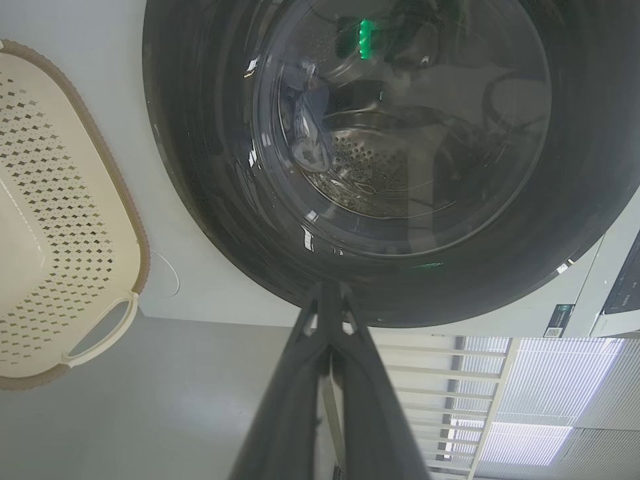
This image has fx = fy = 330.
Can you tell how far the spot at <103, 103> is from the camera? Write numbers in words.
Thirty-six centimetres.
How much distance separates the camera from the cream basket at <13, 166>? Write numbers in words.
Thirty-eight centimetres.
Determine the additional camera distance of the spot at <74, 451> over the spot at <104, 126>. Write numbers in words.
Eight centimetres.
What's the camera's distance to the spot at <223, 21>? Write numbers in words.
Twenty-six centimetres.
closer one? the spot at <503, 160> / the spot at <98, 387>
The spot at <503, 160>.
Give the depth of the spot at <266, 127> relative to the camera. Write numbers in words.
Thirty-five centimetres.
Please give distance of the spot at <98, 387> from the cream basket at <13, 166>. Write numbers in words.
Thirty-two centimetres.
